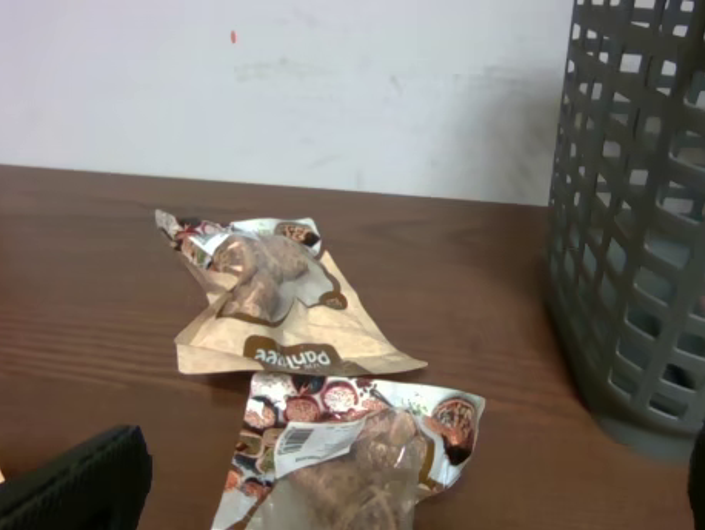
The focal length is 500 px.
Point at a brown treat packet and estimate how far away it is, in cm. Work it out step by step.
Pixel: (356, 446)
Endpoints: (232, 457), (451, 484)
Span in the image = √((451 − 232)² + (484 − 457)²) = 221 px
Actual span ≈ 11.8 cm
Distance = focal length × actual span ÷ span in the image = 500 × 11.8 ÷ 221 = 26.7 cm
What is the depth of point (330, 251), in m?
0.49
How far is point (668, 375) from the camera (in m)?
0.26
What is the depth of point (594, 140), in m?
0.30
